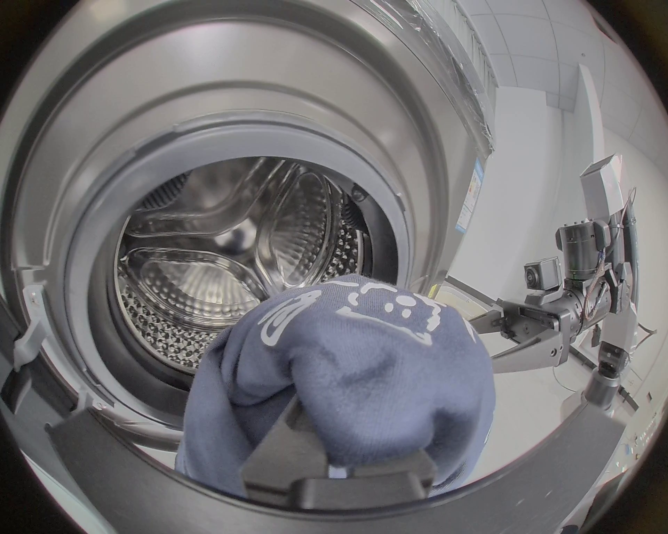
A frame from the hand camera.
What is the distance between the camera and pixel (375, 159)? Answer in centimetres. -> Close to 11.5 cm.
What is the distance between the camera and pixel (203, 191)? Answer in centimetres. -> Close to 27.2 cm.
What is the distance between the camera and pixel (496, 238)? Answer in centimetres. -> Close to 166.3 cm.
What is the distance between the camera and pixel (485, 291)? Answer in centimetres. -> Close to 179.6 cm.
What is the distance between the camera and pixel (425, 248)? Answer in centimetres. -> Close to 21.1 cm.
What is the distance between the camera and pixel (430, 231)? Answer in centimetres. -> Close to 19.8 cm.
